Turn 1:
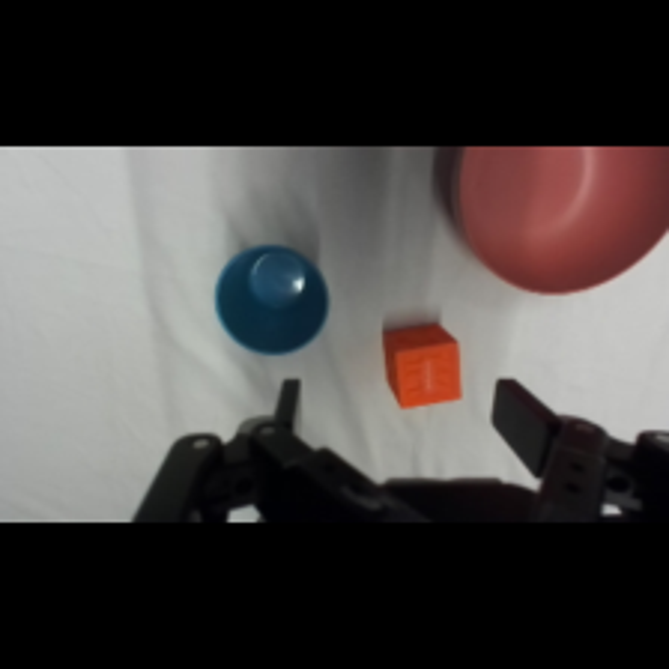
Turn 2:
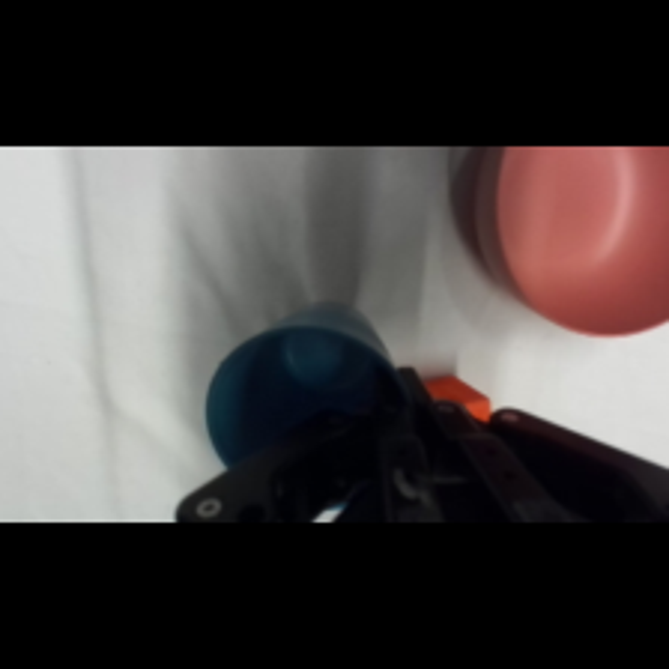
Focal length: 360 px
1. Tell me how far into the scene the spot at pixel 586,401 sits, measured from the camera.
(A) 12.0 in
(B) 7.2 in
A
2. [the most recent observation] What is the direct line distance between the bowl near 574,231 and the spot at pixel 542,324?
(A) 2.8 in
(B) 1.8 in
A
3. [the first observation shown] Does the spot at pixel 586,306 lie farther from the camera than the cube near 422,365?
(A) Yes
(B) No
A
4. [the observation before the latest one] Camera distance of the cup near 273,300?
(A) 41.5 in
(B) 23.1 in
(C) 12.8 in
C
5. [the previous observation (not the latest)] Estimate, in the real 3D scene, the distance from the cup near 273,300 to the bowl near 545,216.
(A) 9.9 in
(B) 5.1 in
A
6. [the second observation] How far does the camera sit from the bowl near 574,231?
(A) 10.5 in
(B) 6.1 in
A
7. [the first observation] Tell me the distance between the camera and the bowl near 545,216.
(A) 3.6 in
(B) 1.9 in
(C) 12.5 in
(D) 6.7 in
C
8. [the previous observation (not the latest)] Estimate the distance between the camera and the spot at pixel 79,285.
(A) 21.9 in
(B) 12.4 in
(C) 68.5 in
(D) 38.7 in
B
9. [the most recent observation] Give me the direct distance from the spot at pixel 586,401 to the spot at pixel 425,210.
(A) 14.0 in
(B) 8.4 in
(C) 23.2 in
B
